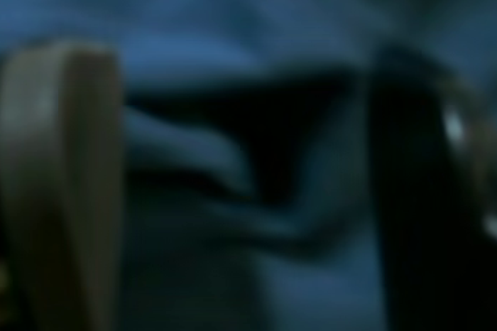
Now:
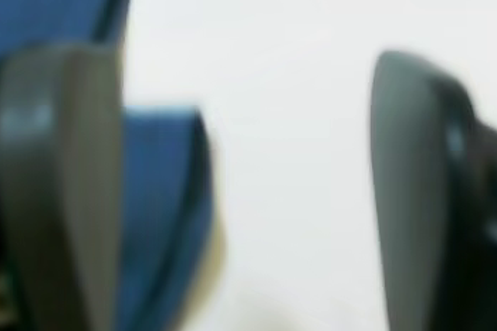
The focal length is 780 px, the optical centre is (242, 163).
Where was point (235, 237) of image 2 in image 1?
out of view
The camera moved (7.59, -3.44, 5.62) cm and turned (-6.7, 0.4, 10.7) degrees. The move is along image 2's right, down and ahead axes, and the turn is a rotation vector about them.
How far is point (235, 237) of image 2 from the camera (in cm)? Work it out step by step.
Match in image 1: out of view, so can't triangulate
Estimated depth ≈ 16.7 cm
